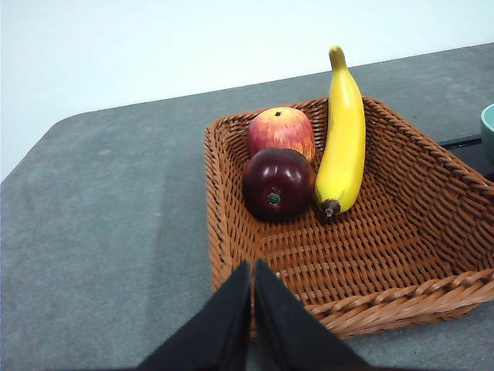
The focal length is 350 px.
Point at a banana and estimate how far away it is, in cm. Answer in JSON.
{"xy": [338, 179], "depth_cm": 29.1}
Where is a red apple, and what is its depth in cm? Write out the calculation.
Position in the image: (280, 127)
Edge pixels: (248, 129), (313, 135)
Size in pixels = sqrt((313 - 248)^2 + (135 - 129)^2) = 65 px
Actual size: about 6.6 cm
Depth = focal length * actual size / size in pixels = 350 * 6.6 / 65 = 35.5 cm
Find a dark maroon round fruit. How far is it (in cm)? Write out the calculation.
Position in the image: (279, 179)
Edge pixels: (272, 220), (283, 148)
Size in pixels = sqrt((283 - 272)^2 + (220 - 148)^2) = 73 px
Actual size: about 6.3 cm
Depth = focal length * actual size / size in pixels = 350 * 6.3 / 73 = 30.2 cm
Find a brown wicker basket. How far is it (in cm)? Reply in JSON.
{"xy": [405, 259], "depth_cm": 26.2}
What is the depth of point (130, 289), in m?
0.282
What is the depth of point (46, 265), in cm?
31.8
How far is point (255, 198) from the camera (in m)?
0.296
